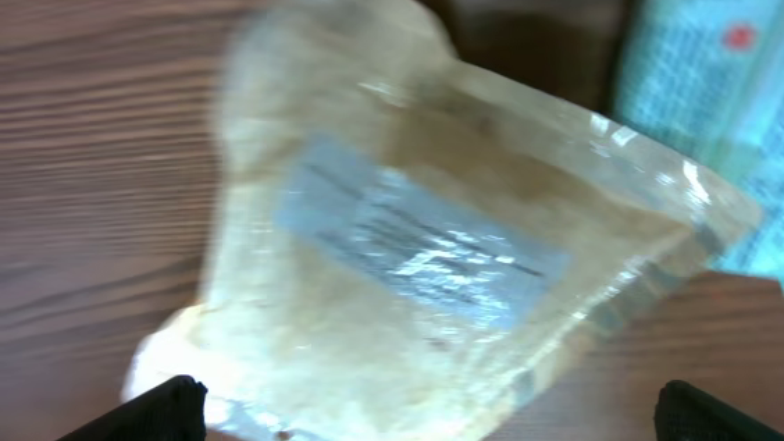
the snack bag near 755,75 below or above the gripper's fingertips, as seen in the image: above
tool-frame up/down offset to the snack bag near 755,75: up 6.0 cm
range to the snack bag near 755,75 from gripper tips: 12.0 cm
